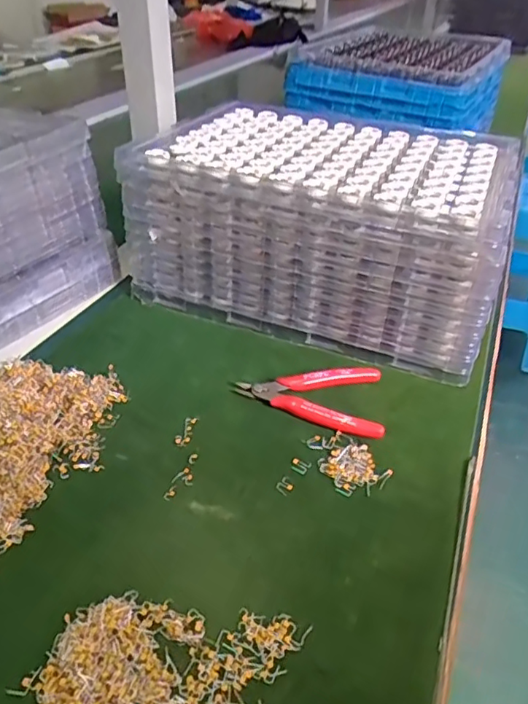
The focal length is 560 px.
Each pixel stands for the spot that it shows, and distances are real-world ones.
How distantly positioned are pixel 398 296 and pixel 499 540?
0.891 m

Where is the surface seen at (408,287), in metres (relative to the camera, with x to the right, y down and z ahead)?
(0.120, -0.054, 0.462)

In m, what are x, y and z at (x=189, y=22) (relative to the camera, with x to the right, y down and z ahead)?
(-0.292, -1.298, 2.195)

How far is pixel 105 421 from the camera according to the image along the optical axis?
44.2 cm

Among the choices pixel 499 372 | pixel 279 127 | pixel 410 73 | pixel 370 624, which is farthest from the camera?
pixel 499 372

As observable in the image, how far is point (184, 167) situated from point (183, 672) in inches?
15.53

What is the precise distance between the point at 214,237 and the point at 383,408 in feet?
0.714

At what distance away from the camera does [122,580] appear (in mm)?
341

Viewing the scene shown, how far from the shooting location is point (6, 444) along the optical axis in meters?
0.376

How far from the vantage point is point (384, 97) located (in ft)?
2.567

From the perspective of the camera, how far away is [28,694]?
28.5cm

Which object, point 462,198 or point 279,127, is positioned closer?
point 462,198

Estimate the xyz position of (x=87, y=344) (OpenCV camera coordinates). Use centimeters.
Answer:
(-16.5, -0.7, 52.3)

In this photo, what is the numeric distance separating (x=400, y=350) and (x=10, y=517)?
337 mm

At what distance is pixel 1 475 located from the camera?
36.2 centimetres

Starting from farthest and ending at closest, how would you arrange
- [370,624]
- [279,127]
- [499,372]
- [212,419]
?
[499,372], [279,127], [212,419], [370,624]

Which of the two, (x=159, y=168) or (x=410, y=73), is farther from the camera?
(x=410, y=73)

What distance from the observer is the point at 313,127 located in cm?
62.7

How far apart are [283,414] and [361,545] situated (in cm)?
13.0

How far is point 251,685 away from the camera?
0.965 feet

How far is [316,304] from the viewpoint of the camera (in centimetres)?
50.9

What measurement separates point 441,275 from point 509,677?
0.828 meters

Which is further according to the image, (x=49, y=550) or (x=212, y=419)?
(x=212, y=419)
